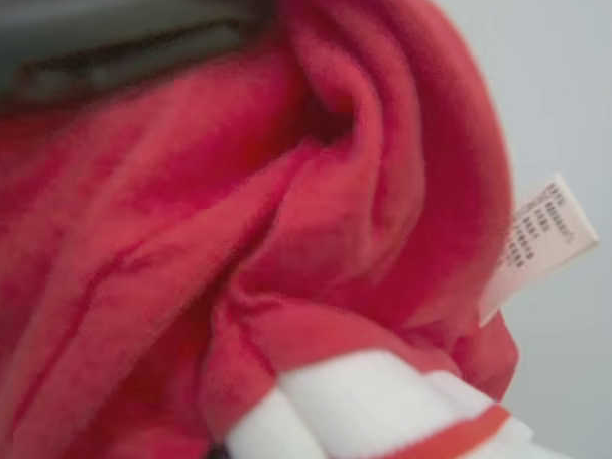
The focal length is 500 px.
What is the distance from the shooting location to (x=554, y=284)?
63.8 centimetres

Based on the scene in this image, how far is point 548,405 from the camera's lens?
67.5 centimetres

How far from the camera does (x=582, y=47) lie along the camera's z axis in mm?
570

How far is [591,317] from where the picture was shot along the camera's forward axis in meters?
0.607

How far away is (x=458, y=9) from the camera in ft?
2.250

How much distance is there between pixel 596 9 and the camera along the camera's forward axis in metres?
0.553
